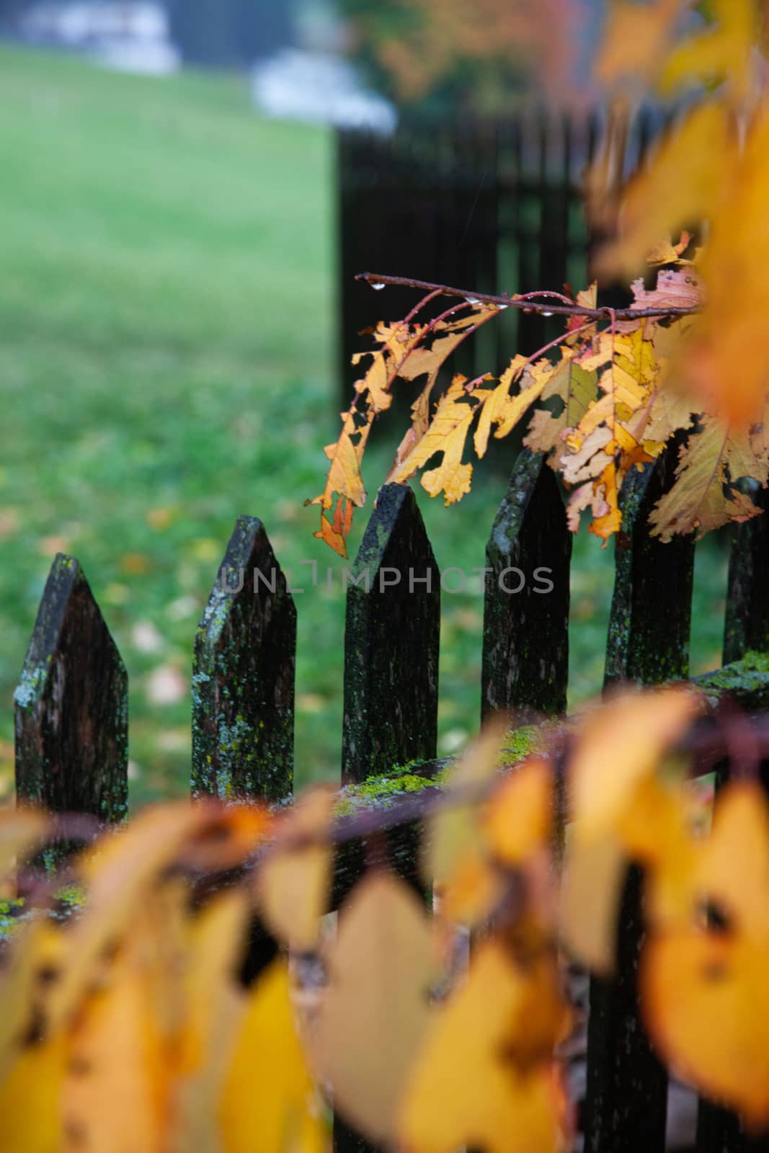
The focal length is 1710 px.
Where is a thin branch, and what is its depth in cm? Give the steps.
Location: (521, 300)
Edges: (359, 279), (694, 314)
Apparent span = sqrt((694 - 359)^2 + (314 - 279)^2) = 337 px
True span: about 21.6 cm
Distance from the camera = focal length * true span / apparent span = 1710 * 21.6 / 337 = 109.6 cm
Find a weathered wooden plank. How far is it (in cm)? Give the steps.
Location: (391, 641)
Edges: (384, 770), (400, 484)
Apparent span = sqrt((400 - 384)^2 + (770 - 484)^2) = 286 px
True span: about 21.4 cm
Distance from the camera = focal length * true span / apparent span = 1710 * 21.4 / 286 = 128.0 cm
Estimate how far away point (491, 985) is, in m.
0.72
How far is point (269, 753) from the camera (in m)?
1.25
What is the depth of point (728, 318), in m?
0.69
